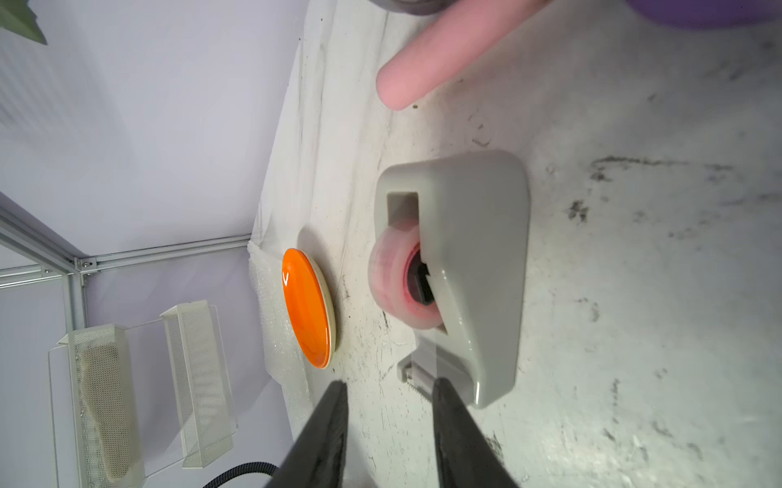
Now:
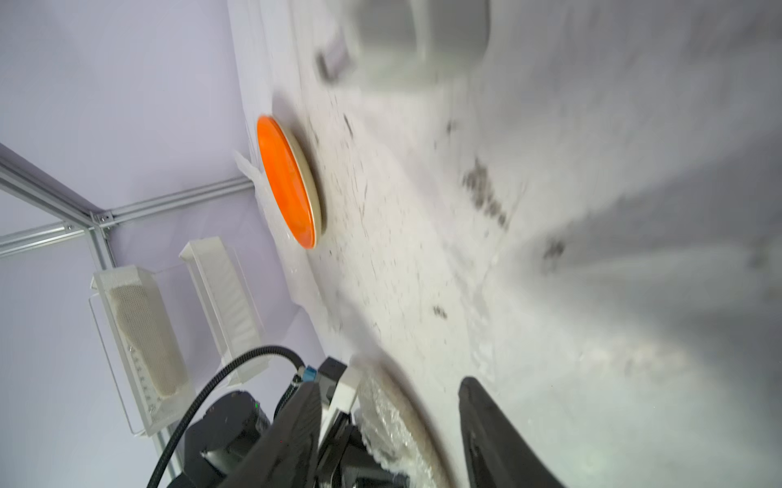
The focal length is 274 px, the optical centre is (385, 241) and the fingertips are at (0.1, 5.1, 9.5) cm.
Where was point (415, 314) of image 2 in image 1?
[419, 483]
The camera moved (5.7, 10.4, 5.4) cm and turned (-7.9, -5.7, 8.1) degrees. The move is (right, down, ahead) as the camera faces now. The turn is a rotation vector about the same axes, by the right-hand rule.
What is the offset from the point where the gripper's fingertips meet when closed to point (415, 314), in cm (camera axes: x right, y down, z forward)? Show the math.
Same point in image 1: (419, 483)
Lens distortion: small, but non-square pixels can throw off triangulation
Estimated depth ~ 20.2 cm
Right of the camera ~ 2.2 cm
Down from the camera ~ 5.0 cm
Offset = (right, down, depth) - fingertips = (2.2, 5.0, 20.2) - (0.1, 5.1, 9.5) = (2.1, -0.1, 10.7) cm
Is that point where the fingertips would close? no
